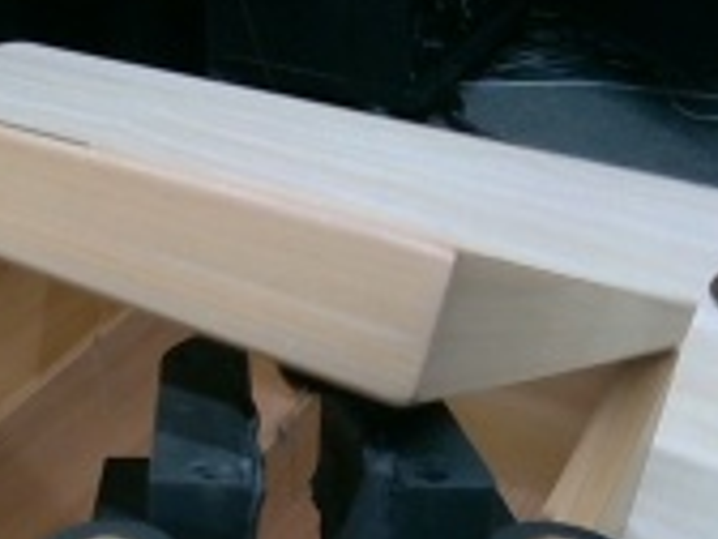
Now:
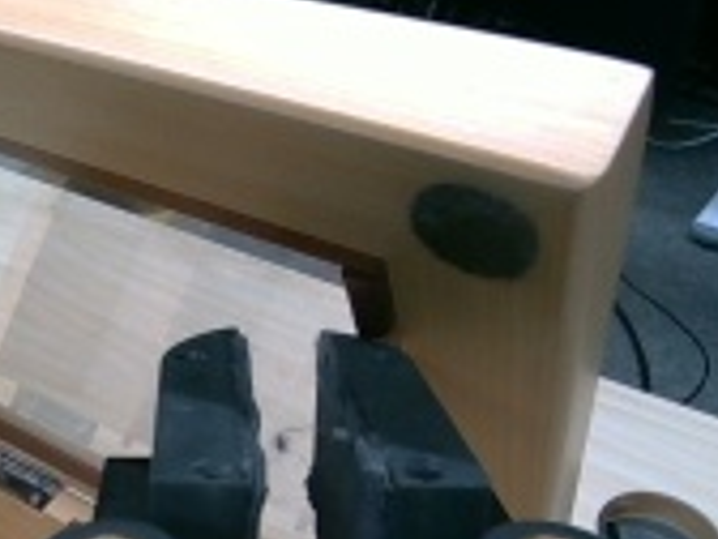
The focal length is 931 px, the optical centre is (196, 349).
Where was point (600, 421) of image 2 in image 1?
[701, 215]
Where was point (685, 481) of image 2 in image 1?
out of view
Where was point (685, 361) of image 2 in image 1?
out of view
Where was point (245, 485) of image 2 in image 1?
on the gripper
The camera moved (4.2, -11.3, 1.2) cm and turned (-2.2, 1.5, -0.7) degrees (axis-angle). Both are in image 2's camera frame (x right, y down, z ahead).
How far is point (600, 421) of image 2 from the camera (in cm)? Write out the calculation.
In image 1: (701, 215)
Lens distortion: small
Corrected for the turn = (701, 215) rotated by (2.2, -1.5, 0.7) degrees = (675, 186)
Parallax in y = 186 - 421 = -235 px
Pixels from centre = 186 - 349 = -163 px
Depth = (focal length * move down - pixels from centre * move ahead) / parallax = (931 * (-11.3) - (-163) * 1.2) / (-235) = (-10520.3 - (-195.6)) / (-235) = -10324.7 / (-235) = 43.9 cm
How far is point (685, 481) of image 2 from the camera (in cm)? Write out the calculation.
In image 1: out of view, so can't triangulate
Depth by eye ≈ 40.9 cm
